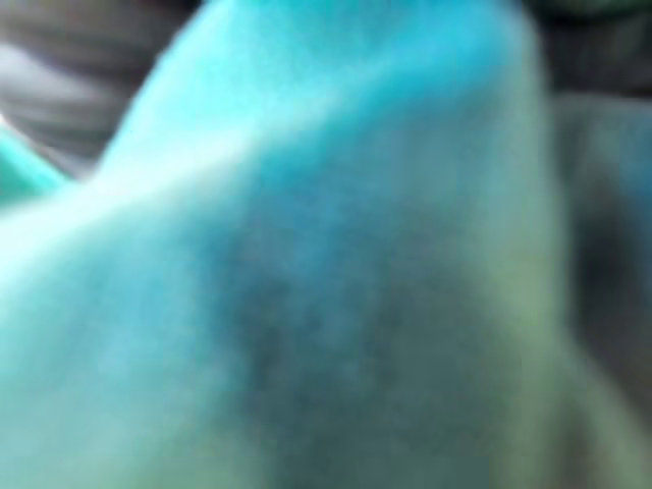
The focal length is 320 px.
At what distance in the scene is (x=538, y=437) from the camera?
0.060m

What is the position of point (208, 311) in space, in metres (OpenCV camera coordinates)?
(-0.022, 0.011, 0.070)

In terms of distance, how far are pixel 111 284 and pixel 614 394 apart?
9.4cm

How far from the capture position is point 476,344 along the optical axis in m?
0.060

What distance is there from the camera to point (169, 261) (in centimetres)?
6.2

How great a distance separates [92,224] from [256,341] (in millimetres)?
33

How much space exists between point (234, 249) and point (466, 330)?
0.051 metres

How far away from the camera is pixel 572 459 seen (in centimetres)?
5.9

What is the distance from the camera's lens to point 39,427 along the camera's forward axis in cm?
4.7

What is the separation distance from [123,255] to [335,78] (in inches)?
2.18

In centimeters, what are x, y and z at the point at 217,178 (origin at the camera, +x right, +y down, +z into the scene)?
(-1.5, -1.3, 5.3)

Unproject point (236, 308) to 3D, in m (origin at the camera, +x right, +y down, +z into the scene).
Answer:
(-0.016, 0.011, 0.072)

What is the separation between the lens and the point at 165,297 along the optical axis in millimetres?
66

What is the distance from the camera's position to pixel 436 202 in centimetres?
6.5

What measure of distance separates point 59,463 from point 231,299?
39 mm

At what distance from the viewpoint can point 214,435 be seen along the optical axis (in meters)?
0.049

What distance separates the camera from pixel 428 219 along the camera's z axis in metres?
0.064
